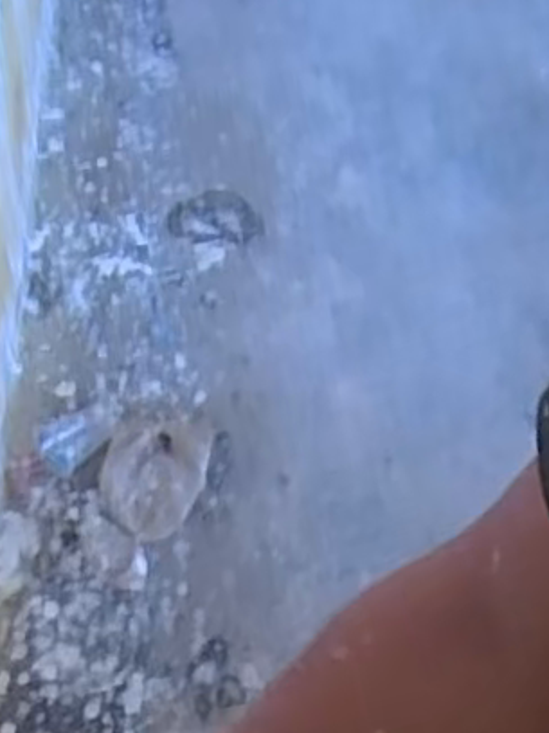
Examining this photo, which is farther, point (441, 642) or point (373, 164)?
point (373, 164)

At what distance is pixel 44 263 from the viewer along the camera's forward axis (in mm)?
1583

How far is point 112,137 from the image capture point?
1.689 metres

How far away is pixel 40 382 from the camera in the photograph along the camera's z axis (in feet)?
4.812

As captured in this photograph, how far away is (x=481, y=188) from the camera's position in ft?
5.517

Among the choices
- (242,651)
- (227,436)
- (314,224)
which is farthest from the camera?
(314,224)

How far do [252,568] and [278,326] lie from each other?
0.342m

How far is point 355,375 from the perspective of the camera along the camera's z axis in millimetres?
1532

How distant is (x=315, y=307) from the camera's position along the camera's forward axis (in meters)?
1.583

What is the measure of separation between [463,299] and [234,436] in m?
0.367

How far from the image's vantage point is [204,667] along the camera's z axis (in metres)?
1.336

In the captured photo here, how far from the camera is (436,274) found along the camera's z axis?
63.15 inches

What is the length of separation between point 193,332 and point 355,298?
228 mm

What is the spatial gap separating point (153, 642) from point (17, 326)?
43.9 cm

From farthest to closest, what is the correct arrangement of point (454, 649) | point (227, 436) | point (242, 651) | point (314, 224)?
point (314, 224)
point (227, 436)
point (242, 651)
point (454, 649)

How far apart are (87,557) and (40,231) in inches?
18.75

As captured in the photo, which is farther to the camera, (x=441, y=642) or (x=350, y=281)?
(x=350, y=281)

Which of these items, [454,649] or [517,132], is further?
[517,132]

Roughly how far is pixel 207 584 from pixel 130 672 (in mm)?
129

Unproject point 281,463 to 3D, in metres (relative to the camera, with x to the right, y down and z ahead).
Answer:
(0.009, 0.120, 1.467)

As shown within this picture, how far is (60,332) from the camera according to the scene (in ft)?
5.027

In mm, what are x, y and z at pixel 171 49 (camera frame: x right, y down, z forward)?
(-160, -495, 1767)

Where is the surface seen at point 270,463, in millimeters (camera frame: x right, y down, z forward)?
(-5, 120, 1466)
